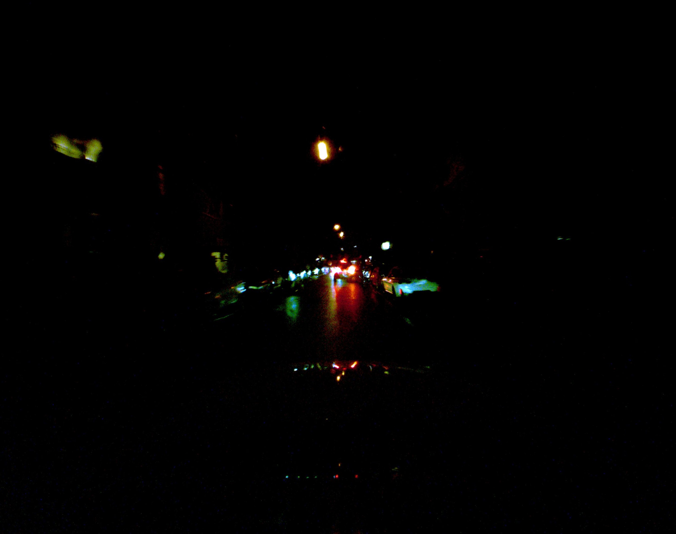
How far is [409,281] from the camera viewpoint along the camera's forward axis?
1009 centimetres

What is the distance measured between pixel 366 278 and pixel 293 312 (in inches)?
484

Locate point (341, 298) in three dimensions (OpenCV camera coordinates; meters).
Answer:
(-0.05, 1.56, 11.94)

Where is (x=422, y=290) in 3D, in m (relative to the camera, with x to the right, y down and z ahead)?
(3.15, 0.96, 9.98)

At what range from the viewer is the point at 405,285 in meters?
10.1

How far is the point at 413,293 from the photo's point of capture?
33.0 ft

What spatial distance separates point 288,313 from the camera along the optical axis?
8.61m

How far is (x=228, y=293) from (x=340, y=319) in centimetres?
474

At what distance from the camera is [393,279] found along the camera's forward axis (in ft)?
35.8

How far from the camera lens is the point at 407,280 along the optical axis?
10080mm

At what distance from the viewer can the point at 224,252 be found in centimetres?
1931

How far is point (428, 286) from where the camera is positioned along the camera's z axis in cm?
1004

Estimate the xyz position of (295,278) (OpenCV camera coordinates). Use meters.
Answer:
(-2.91, 0.77, 15.71)

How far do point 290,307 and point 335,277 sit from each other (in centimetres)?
1318

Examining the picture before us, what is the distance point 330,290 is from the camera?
51.0 ft
